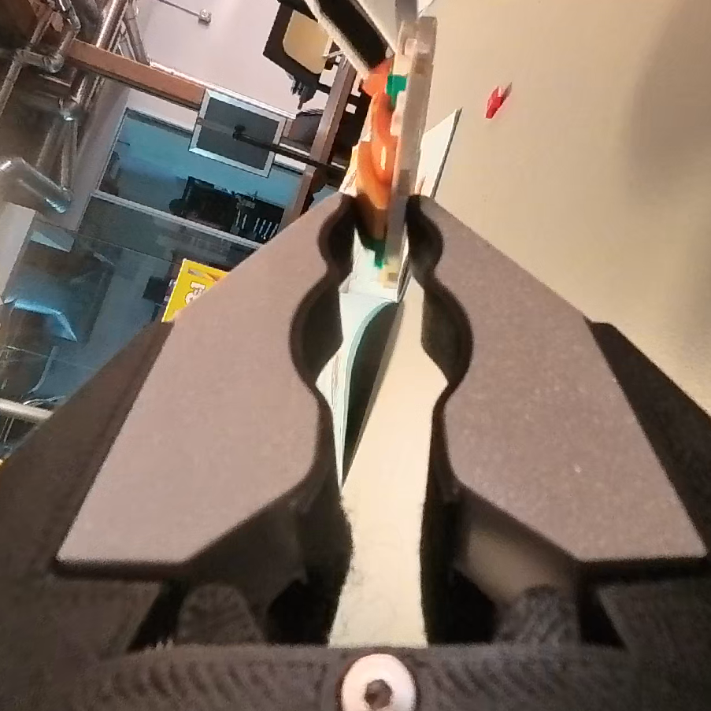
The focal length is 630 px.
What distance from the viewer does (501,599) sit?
8.0 centimetres

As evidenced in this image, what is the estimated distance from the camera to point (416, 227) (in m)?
0.123

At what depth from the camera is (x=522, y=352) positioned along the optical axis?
0.294 ft

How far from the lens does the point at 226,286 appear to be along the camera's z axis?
0.104 meters

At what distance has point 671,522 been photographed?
0.227 feet

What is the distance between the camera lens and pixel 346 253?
12.1 cm

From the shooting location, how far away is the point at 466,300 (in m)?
0.099

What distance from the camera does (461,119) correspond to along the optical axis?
0.370m

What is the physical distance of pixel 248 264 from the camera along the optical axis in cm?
10.9
